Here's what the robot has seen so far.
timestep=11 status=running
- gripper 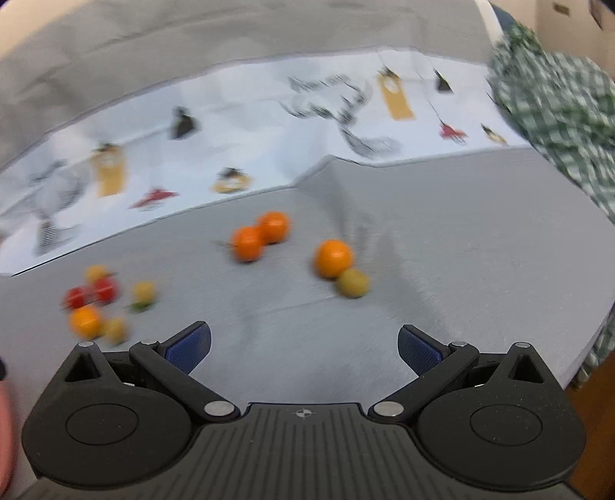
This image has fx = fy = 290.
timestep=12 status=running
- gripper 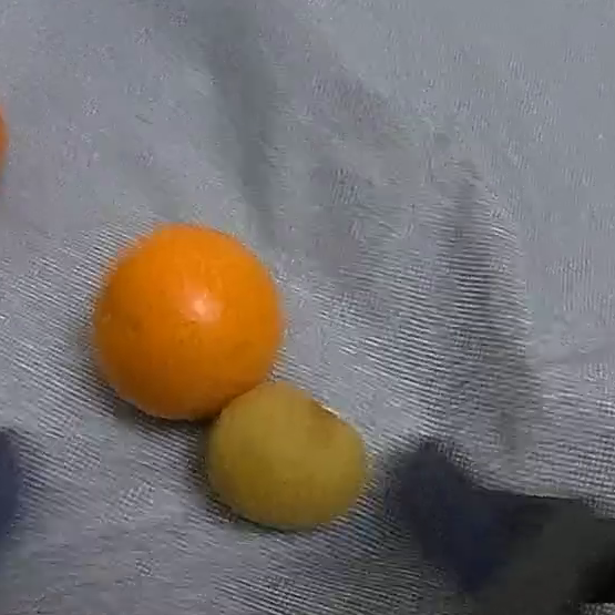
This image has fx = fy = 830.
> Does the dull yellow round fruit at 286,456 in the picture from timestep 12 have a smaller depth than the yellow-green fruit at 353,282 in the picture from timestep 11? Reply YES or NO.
YES
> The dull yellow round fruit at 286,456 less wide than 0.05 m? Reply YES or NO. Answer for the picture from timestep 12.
YES
